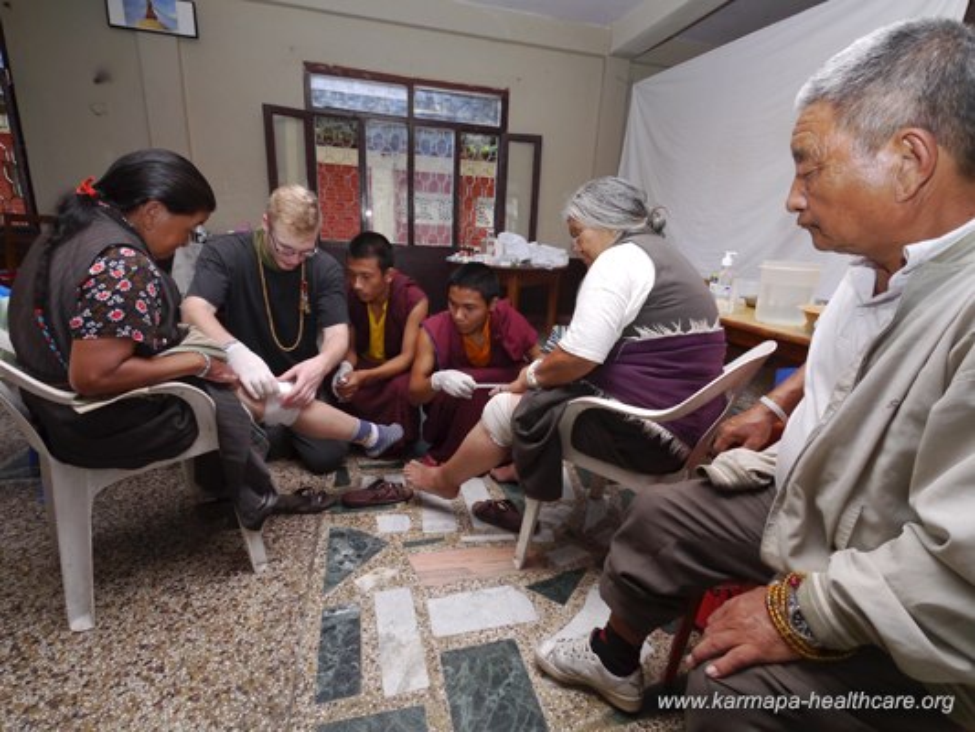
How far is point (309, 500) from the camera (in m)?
1.60
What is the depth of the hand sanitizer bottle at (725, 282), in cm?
221.3
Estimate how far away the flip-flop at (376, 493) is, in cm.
167.1
